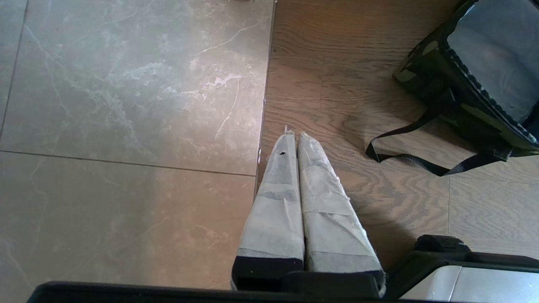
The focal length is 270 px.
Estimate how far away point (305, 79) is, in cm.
61.8
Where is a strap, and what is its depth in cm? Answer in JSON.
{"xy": [481, 159], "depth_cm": 52.5}
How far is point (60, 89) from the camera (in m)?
0.599
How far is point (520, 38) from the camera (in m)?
0.541
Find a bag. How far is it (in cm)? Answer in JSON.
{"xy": [449, 82], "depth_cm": 49.5}
